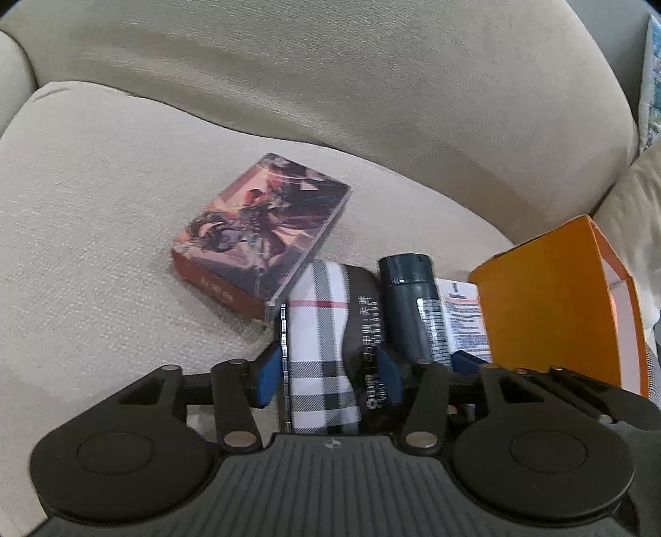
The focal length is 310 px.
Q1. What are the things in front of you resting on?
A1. A light-coloured fabric sofa seat

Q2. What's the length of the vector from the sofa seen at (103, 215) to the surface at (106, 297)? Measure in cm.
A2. 4.8

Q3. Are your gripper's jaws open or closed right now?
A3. Open, with the jaws apart

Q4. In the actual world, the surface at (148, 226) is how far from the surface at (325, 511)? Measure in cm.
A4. 15.6

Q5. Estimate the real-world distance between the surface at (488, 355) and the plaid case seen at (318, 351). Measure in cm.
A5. 12.4

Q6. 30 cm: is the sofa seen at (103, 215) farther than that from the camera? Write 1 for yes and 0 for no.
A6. 0

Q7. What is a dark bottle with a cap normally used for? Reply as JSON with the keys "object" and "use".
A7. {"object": "dark bottle with a cap", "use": "holding and storing its contents, such as a liquid"}

